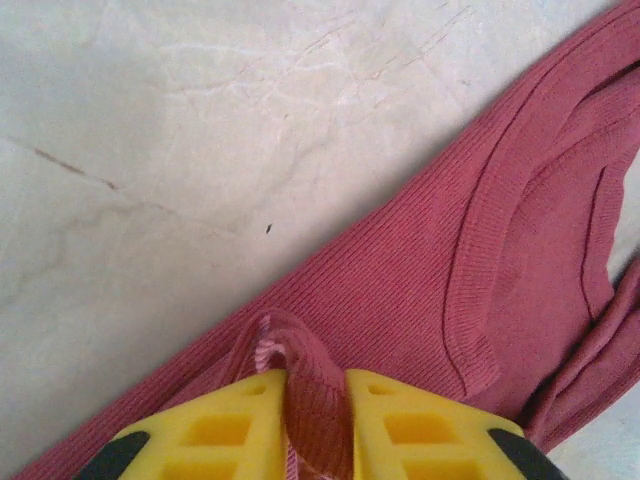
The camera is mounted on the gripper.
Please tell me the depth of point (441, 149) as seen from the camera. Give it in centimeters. Approximately 13.6 centimeters.
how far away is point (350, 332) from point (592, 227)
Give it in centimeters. Just about 14.6 centimeters.
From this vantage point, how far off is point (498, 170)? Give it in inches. About 5.5 inches from the camera.
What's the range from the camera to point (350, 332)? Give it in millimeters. It's about 124 millimeters away.
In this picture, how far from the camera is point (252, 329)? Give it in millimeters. The camera is 103 millimeters from point (252, 329).
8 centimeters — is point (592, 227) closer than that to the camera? no
